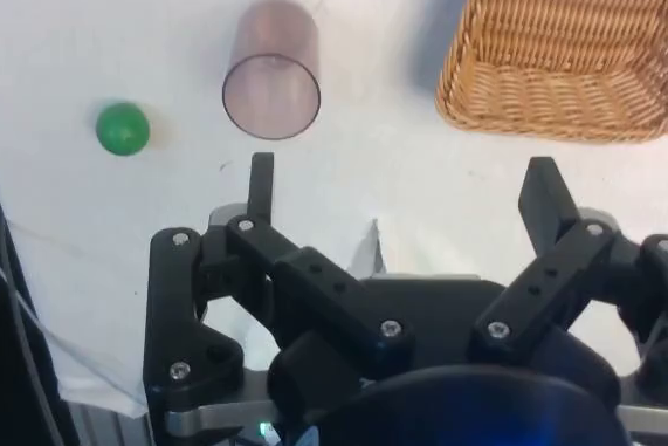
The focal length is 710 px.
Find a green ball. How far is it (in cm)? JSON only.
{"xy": [123, 128], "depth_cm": 59.7}
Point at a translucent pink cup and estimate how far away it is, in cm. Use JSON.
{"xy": [270, 69], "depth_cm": 47.9}
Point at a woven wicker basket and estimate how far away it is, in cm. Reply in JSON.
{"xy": [560, 54], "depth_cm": 55.4}
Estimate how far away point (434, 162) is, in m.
0.649
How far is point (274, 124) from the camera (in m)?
0.509
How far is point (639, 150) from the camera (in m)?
0.629
